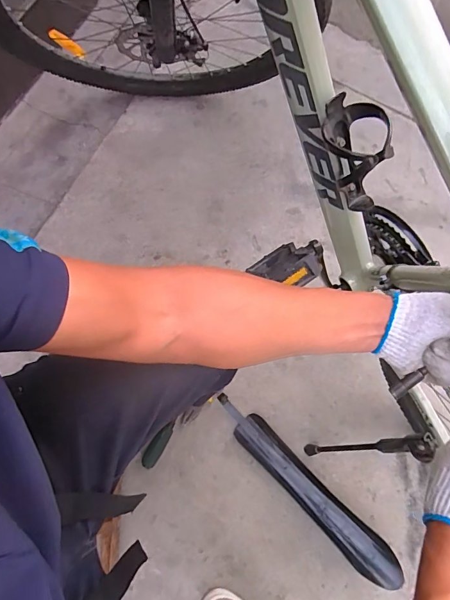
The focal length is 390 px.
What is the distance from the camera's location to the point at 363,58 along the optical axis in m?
1.12

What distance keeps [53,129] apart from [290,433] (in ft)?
3.24

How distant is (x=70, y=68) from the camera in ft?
3.08

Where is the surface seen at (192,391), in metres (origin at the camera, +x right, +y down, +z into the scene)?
(-0.036, 0.102, 0.431)

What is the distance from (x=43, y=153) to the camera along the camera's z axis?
3.370 ft

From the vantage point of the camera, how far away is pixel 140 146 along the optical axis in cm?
104.1

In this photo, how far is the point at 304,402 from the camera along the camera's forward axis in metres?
0.90

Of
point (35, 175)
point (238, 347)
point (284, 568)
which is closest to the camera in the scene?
point (238, 347)

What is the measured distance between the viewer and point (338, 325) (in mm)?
382

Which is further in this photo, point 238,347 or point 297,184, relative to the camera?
point 297,184

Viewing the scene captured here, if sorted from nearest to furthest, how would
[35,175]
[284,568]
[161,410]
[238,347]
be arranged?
[238,347], [161,410], [284,568], [35,175]

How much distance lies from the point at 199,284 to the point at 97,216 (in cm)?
74.3

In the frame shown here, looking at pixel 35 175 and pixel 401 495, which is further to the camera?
pixel 35 175

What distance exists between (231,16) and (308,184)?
16.81 inches

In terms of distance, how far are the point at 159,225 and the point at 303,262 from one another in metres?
0.61

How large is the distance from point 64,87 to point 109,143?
22.1 centimetres

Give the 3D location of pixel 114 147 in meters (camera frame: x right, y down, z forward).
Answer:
(-0.289, -0.398, 1.032)

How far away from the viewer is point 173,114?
106.9cm

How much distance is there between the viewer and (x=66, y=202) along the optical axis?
100.1 centimetres

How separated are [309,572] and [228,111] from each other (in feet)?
3.73

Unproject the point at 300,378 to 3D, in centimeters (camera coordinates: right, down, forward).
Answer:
(18.1, 18.7, 91.6)

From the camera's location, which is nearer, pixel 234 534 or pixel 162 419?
pixel 162 419

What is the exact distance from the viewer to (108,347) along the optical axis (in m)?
0.30
